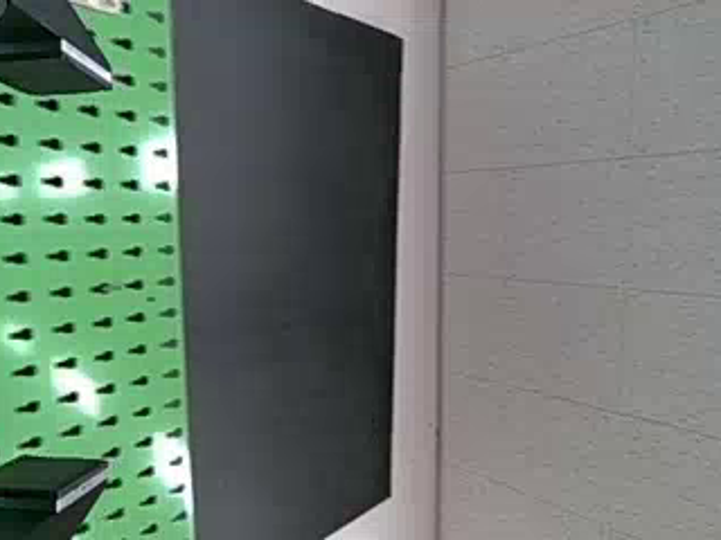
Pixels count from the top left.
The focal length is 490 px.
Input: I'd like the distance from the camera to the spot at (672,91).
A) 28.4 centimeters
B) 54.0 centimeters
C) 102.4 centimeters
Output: C
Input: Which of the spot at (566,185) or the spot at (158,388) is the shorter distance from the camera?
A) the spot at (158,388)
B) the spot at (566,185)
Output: A
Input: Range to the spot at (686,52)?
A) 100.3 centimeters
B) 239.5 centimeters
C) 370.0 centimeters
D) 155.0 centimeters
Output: A
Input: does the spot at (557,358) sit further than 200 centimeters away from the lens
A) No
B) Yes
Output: A
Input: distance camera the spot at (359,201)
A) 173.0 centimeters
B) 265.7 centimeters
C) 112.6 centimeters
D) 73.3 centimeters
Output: C
